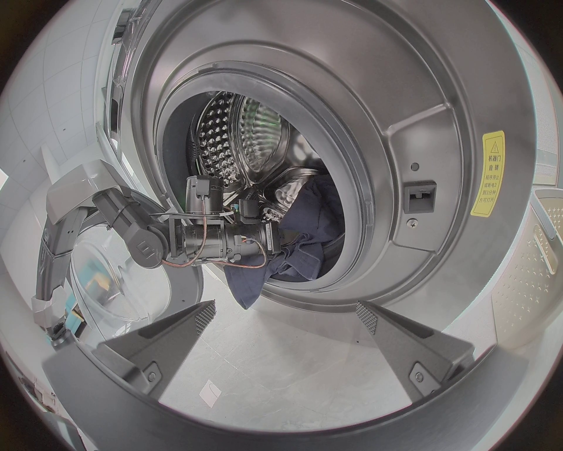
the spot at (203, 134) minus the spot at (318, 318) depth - 5.4 cm
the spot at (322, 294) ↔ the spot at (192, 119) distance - 32.8 cm
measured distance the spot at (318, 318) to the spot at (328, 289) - 14.6 cm
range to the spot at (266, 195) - 55.0 cm
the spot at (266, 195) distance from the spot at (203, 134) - 29.0 cm
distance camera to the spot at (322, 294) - 22.1 cm
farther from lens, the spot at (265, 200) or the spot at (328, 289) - The spot at (265, 200)
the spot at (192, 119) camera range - 17.2 cm
